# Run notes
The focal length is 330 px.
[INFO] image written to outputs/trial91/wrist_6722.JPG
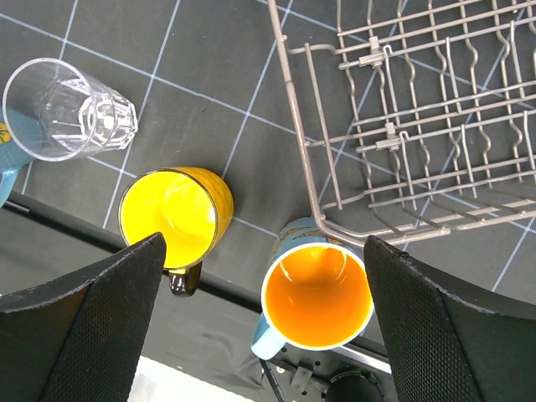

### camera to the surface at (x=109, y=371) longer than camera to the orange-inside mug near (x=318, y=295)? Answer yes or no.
no

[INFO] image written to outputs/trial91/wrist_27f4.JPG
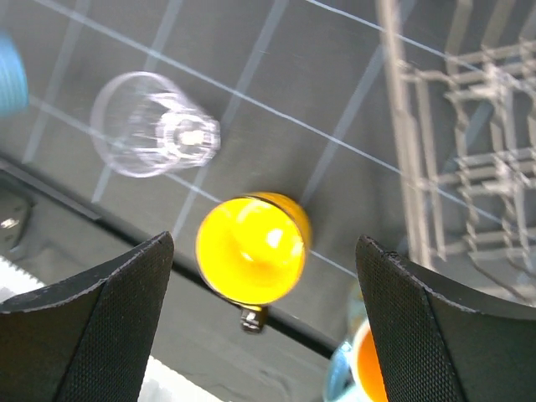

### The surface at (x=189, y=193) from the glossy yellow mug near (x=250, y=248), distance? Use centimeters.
8.9 cm

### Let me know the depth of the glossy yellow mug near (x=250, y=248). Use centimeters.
32.6 cm

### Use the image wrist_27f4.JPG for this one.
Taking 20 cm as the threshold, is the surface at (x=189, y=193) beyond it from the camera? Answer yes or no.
yes

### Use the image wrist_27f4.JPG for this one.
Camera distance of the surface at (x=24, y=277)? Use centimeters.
40.1 cm

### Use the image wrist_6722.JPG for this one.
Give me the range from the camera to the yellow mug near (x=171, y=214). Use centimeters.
34.7 cm

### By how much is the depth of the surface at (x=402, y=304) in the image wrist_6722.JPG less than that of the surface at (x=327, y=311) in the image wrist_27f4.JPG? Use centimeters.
22.6 cm

